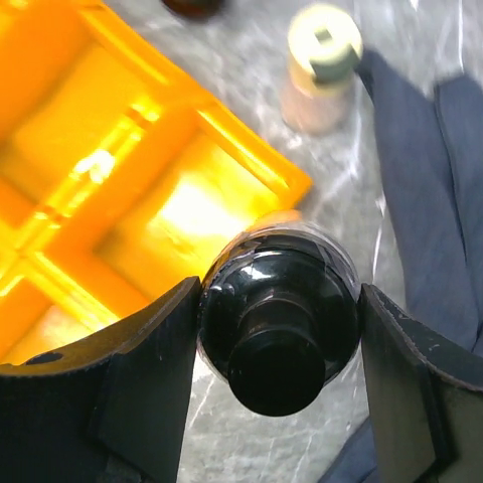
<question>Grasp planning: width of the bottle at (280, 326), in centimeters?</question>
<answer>The span of the bottle at (280, 326) from edge to edge is 6.0cm.</answer>
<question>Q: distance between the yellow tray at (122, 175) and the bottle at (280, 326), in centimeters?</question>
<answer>The 3D distance between the yellow tray at (122, 175) and the bottle at (280, 326) comes to 24.0cm.</answer>
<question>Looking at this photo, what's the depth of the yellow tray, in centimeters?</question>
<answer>The camera sees the yellow tray at a depth of 28.9cm.</answer>
